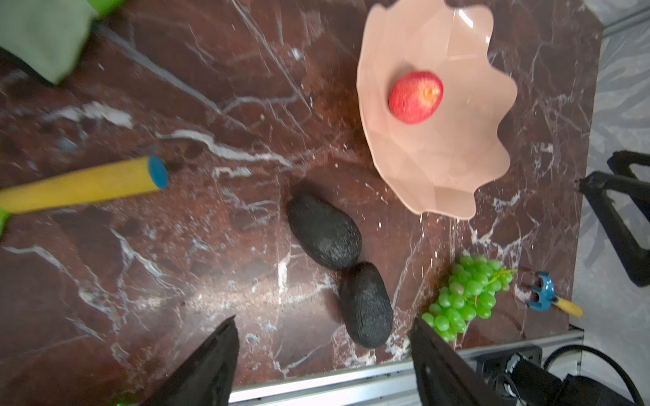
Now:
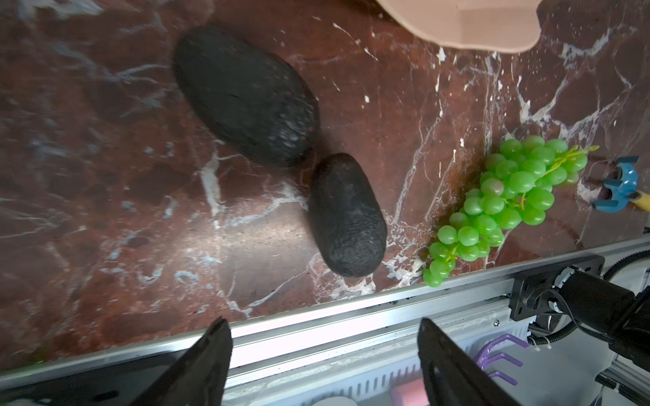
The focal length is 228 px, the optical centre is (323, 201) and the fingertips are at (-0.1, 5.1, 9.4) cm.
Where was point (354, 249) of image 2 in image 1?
[374, 328]
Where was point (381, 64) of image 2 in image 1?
[389, 205]
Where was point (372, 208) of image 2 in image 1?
[386, 300]
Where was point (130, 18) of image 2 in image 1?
[263, 178]
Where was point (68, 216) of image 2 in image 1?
[194, 288]
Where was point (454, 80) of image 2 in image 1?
[431, 216]
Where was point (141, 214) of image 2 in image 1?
[237, 290]
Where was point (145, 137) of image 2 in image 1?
[253, 241]
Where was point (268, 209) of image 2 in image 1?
[313, 292]
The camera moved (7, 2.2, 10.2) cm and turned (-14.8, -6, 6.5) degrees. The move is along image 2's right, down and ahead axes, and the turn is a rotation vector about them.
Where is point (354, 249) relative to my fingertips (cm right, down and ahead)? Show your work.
In image 1: (374, 328)
Lens distortion: small
With the camera's turn undone = (374, 328) rotated by (14.8, 6, -6.5) degrees = (404, 255)
Parallax in x = 404 - 354 = 50 px
Pixels from centre = 404 - 323 = 81 px
Depth = (focal length × move right - pixels from centre × move ahead) / parallax = (228 × 7 - 81 × 10.2) / 50 = (1596 - 826.2) / 50 = 769.8 / 50 = 15.4 cm
Right of the camera ≈ 2.1 cm
Down from the camera ≈ 3.0 cm
Offset = (right, down, depth) - fingertips = (2.1, 3.0, 15.4) - (-0.1, 5.1, 9.4) = (2.2, -2.1, 6.0) cm
Would closing now pinch that exact spot? no
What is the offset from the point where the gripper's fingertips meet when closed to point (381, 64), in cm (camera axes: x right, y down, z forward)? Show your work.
In image 1: (389, 205)
Lens distortion: small, but non-square pixels can throw off triangulation
Depth ≈ 19.1 cm
Right of the camera ≈ 4.8 cm
Down from the camera ≈ -10.8 cm
Offset = (right, down, depth) - fingertips = (4.8, -10.8, 19.1) - (-0.1, 5.1, 9.4) = (4.9, -15.9, 9.7) cm
Would closing now pinch that exact spot? no
